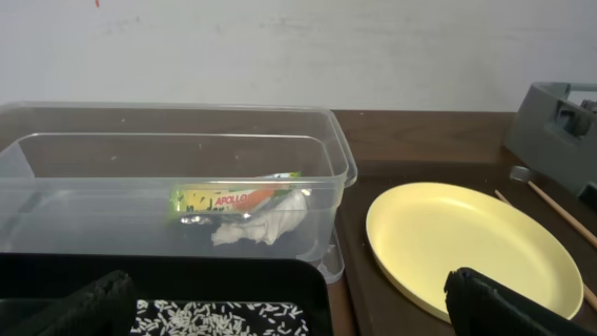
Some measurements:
[request] Distance of pixel (470,124) from the lens (inches)? Answer in JSON.
[reply] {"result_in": 24.2}
[request] For this image, determine the depth of pixel (183,153). (in inches) Answer in JSON.
[reply] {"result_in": 14.4}
[request] How far is pixel (361,187) from me, looking through this camera (inches)? Answer in JSON.
[reply] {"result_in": 16.5}
